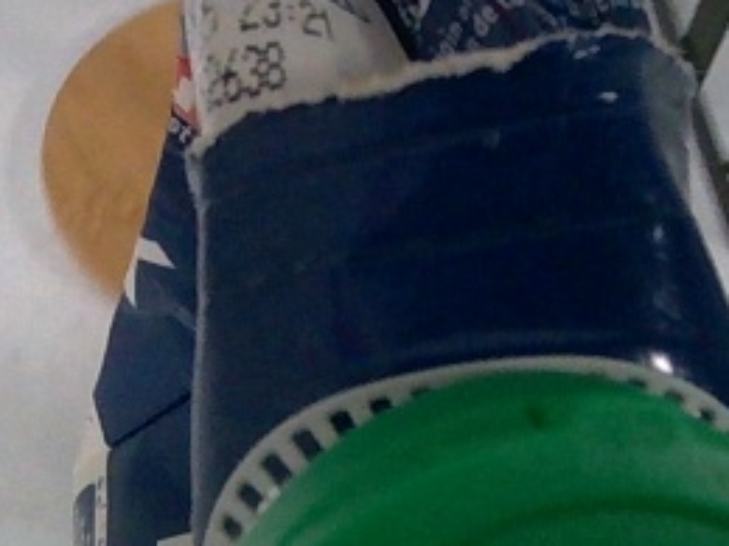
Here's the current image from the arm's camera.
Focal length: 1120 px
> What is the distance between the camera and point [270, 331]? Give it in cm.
roughly 6.6 cm
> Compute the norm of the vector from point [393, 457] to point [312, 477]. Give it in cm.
roughly 0.6 cm
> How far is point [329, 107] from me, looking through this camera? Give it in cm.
roughly 6.4 cm
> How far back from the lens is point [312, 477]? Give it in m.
roughly 0.063 m
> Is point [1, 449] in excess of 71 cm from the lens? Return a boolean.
false
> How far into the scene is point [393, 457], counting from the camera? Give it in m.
roughly 0.060 m
